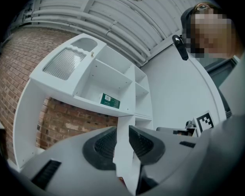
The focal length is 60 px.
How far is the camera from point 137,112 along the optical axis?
766mm

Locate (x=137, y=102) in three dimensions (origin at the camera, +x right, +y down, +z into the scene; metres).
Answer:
(0.218, 0.055, 0.815)

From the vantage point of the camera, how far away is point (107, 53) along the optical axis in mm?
589

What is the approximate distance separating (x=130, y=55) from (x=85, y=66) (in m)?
1.213

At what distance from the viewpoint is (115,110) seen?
36.3 cm

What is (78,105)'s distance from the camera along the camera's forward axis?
1.223 feet

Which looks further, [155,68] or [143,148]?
[155,68]

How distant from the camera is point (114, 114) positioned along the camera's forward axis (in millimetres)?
510

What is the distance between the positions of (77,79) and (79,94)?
20.1 centimetres

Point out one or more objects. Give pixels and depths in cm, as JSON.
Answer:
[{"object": "flat green pack", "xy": [110, 101], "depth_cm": 39.9}]

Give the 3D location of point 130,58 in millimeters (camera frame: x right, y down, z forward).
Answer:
(198, -974, 1287)

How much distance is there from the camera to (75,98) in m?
0.248

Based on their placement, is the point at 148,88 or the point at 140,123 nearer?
the point at 140,123

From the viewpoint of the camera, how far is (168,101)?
76.3 cm

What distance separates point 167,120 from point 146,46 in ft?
5.686

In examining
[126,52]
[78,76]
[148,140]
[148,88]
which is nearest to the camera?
[148,140]

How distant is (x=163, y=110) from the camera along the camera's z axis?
785 millimetres

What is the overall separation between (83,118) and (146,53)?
5.047ft
